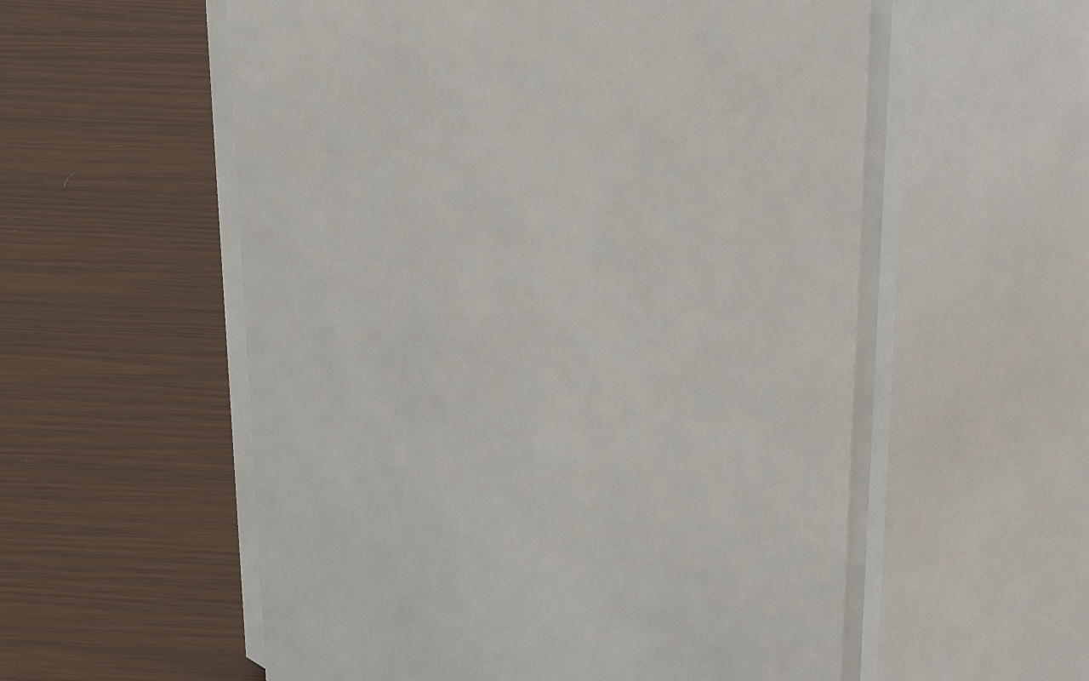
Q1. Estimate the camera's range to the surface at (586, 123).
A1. 19.9 inches

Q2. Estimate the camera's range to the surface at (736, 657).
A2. 20.6 inches

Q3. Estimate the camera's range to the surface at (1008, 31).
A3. 18.6 inches

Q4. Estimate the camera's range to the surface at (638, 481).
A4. 20.7 inches

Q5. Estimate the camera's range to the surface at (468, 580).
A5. 22.5 inches

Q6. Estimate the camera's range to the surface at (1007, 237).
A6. 19.3 inches

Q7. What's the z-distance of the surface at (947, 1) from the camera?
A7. 18.0 inches

